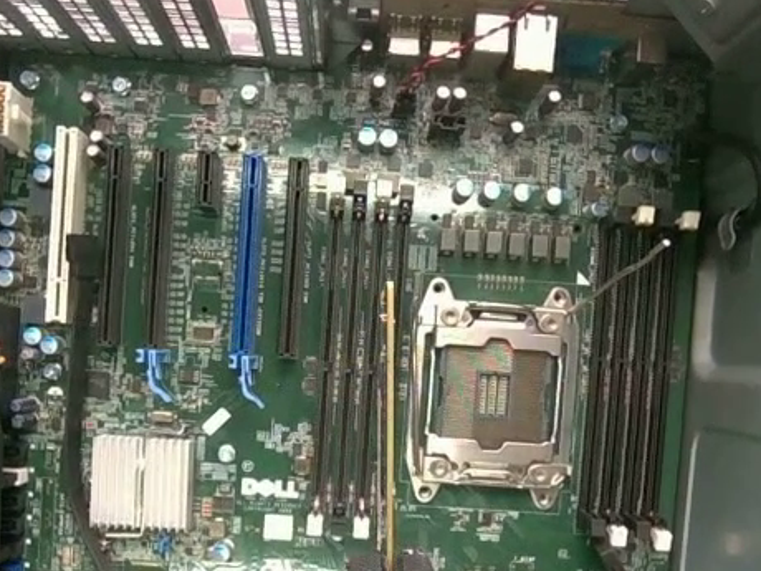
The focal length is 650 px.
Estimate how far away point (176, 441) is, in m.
0.295
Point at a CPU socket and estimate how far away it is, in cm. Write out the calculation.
Position in the image: (495, 364)
Opposite edges: (486, 485), (498, 303)
Size in pixels = √((498 - 486)² + (485 - 303)²) = 182 px
True size ≈ 8.4 cm
Depth = focal length × true size / size in pixels = 650 × 8.4 / 182 = 30.0 cm
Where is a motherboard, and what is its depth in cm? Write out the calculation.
Position in the image: (260, 204)
Opposite edges: (21, 361), (686, 352)
Size in pixels = √((686 - 21)² + (361 - 352)²) = 665 px
True size ≈ 30.8 cm
Depth = focal length × true size / size in pixels = 650 × 30.8 / 665 = 30.1 cm
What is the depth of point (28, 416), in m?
0.295
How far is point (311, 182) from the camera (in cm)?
29.9
